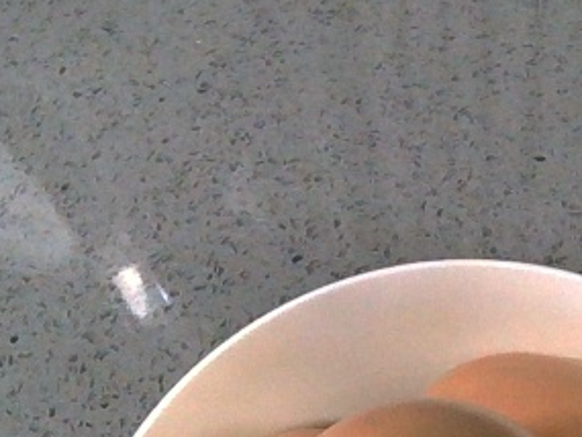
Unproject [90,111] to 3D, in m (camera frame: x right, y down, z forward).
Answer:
(-0.062, -0.033, 0.277)

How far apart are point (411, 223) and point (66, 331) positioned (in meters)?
0.094

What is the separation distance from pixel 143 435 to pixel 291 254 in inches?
3.71

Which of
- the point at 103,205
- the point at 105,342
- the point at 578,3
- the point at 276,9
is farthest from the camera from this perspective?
the point at 276,9

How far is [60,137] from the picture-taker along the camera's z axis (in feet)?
0.887

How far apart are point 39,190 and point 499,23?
15.4 centimetres

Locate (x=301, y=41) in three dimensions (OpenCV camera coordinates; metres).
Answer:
(0.004, -0.058, 0.282)

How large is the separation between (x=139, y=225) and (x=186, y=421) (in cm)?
10.8

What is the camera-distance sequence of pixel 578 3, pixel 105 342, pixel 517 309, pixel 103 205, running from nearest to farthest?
pixel 517 309 → pixel 105 342 → pixel 103 205 → pixel 578 3

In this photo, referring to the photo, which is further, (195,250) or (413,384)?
(195,250)

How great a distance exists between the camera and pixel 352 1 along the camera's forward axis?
29.3 cm

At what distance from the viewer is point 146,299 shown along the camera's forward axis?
0.718ft

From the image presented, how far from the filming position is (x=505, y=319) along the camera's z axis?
142 millimetres

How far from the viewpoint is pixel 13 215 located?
25.0cm

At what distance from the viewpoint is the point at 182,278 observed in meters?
0.221

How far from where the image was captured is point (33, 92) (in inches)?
11.35

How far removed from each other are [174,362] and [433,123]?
10.4 cm

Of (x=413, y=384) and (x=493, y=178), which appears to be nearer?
(x=413, y=384)

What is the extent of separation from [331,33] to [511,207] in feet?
0.325

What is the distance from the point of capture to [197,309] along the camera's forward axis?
21.3 cm

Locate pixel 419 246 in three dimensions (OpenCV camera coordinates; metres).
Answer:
(0.034, 0.007, 0.213)

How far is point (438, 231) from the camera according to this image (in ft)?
0.705

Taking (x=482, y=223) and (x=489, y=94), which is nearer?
(x=482, y=223)
